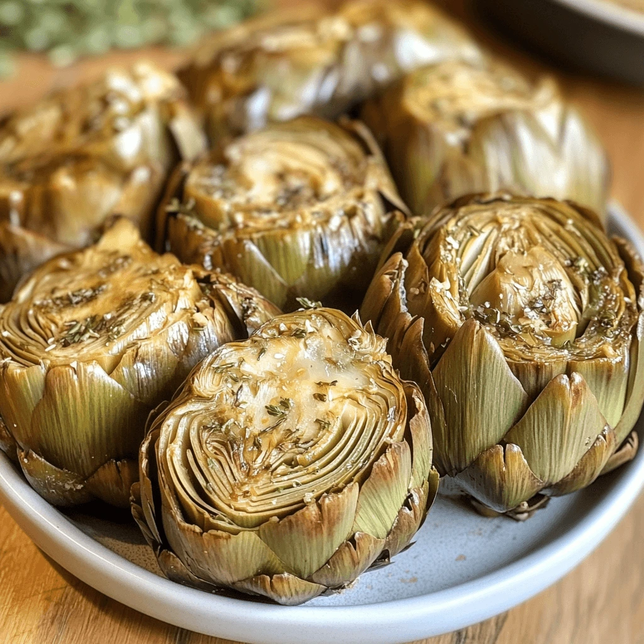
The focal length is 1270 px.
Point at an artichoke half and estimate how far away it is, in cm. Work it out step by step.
Pixel: (287, 463)
Edge pixels: (158, 556), (402, 380)
Apparent size = sqrt((402 - 158)^2 + (556 - 380)^2) = 301 px
Physical size ≈ 8.7 cm
Distance = focal length * physical size / apparent size = 1270 * 8.7 / 301 = 36.7 cm
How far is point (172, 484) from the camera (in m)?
0.36
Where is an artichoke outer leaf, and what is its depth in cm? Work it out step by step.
Pixel: (475, 395)
Edge pixels: (470, 463), (478, 322)
Apparent size = sqrt((478 - 470)^2 + (463 - 322)^2) = 141 px
Physical size ≈ 4.3 cm
Distance = focal length * physical size / apparent size = 1270 * 4.3 / 141 = 38.7 cm
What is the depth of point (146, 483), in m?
0.36
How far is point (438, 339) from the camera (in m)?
0.39
